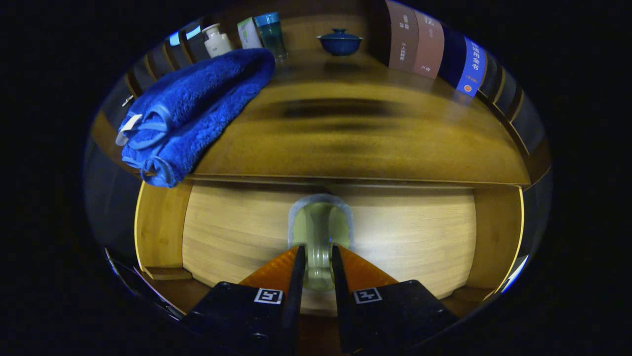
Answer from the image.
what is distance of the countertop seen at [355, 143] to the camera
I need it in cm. 9.3 cm.
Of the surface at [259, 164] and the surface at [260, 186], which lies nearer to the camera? The surface at [259, 164].
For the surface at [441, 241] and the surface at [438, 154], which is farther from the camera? The surface at [441, 241].
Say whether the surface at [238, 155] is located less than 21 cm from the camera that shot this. Yes.
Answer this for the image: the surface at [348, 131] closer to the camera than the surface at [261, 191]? Yes.
